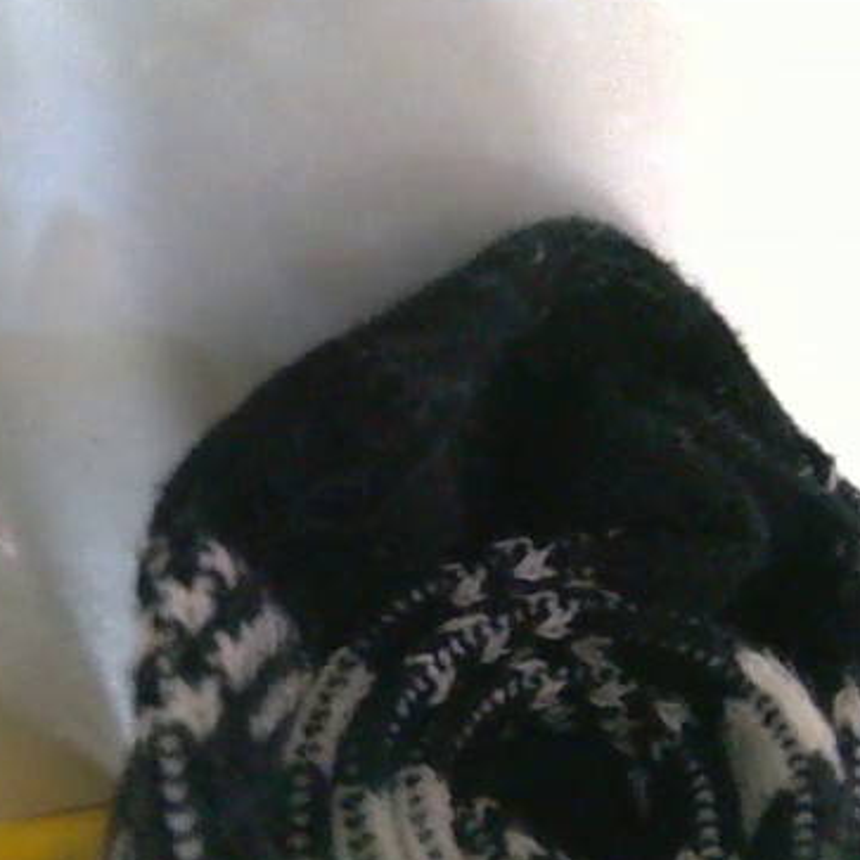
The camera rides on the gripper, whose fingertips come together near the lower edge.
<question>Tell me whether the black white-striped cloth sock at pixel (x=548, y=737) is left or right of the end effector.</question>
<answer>Right.</answer>
